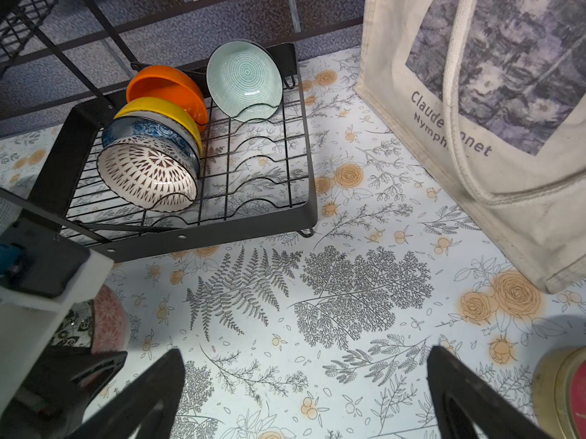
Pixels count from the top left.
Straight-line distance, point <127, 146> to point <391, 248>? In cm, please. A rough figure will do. I'd say 35 centimeters.
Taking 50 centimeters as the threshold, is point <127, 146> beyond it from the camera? Nope
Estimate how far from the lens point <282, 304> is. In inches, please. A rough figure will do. Its depth is about 11 inches.
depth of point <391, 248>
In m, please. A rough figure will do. The camera is 0.29 meters from point <391, 248>.
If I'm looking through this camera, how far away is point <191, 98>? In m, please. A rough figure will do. Looks like 0.39 meters.
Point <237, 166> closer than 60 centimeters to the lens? Yep
